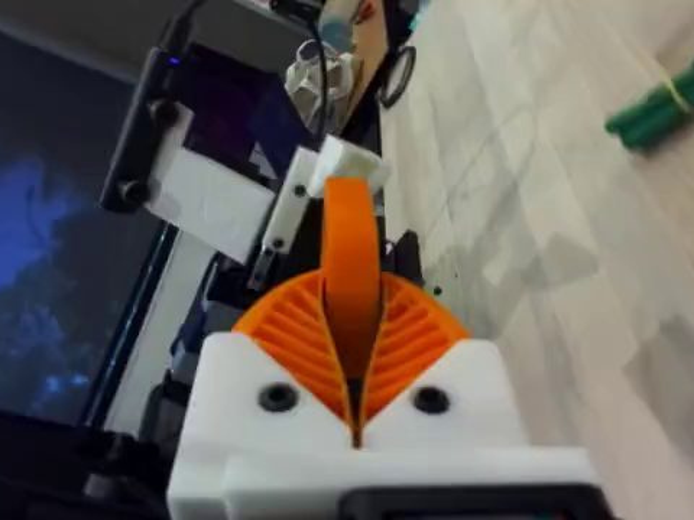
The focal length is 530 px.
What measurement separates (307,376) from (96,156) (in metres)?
2.931

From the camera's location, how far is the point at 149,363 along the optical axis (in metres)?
2.153

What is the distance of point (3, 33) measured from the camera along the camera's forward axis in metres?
2.872

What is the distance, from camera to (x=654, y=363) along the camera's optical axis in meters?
0.284

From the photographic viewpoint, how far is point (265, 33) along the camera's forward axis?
3.112 m

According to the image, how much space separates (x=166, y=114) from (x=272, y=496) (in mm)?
333

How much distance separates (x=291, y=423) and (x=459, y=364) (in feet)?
0.168

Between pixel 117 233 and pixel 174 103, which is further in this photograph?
pixel 117 233

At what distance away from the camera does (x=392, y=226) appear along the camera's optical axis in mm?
689

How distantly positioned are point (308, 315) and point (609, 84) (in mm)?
331

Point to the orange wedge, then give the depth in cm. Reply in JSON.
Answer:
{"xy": [353, 275], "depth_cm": 17.9}

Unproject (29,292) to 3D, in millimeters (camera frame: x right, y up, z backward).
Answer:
(-1338, -137, -2218)

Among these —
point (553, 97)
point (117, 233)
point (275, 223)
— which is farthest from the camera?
point (117, 233)

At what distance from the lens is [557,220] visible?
39.3 centimetres

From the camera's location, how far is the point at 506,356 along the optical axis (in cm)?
39.5

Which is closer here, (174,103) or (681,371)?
(681,371)

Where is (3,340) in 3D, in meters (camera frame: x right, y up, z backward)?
(-1.362, -0.319, -2.087)

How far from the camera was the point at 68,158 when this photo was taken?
8.652ft
